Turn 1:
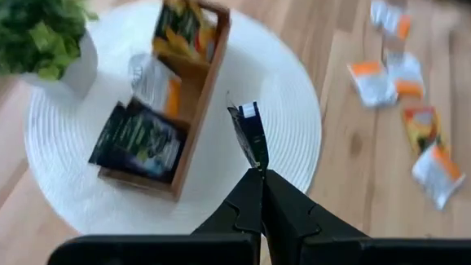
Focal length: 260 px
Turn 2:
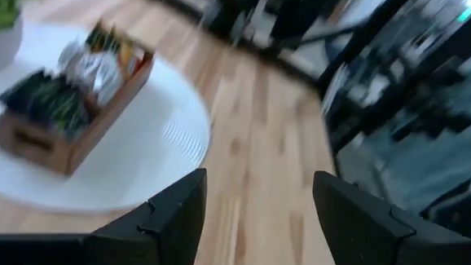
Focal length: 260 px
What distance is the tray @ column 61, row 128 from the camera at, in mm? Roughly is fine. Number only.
301
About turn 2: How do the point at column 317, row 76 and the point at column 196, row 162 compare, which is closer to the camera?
point at column 196, row 162
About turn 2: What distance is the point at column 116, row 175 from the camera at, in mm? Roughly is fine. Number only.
354
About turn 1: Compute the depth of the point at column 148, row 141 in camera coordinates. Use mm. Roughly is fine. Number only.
273
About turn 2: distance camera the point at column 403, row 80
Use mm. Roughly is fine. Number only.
855
